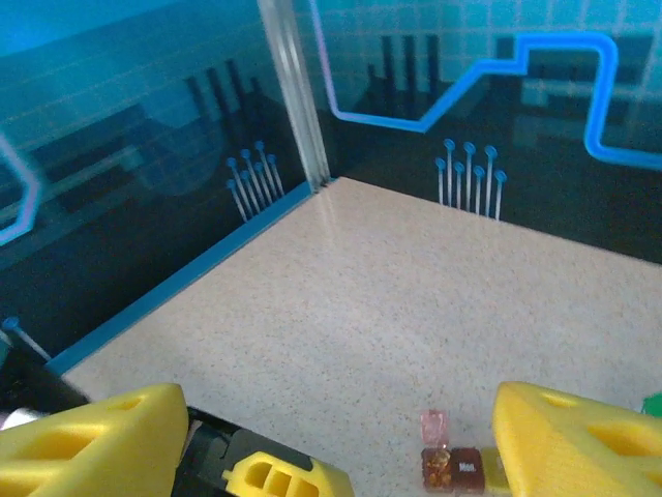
I want the depth gap: how far behind the speckled tabletop near (362,300) is pixel (365,242)? (in inches) Roughly is fine. Just the number.
4

From the camera, how far is pixel (155,251)? (in inches) Roughly is fine. Just the number.
29

camera to pixel (241,162) distance pls
(in inches) Roughly is fine. Just the number.
32

Compare pixel (607,375) with pixel (417,55): which one is closer to the camera?
pixel (607,375)

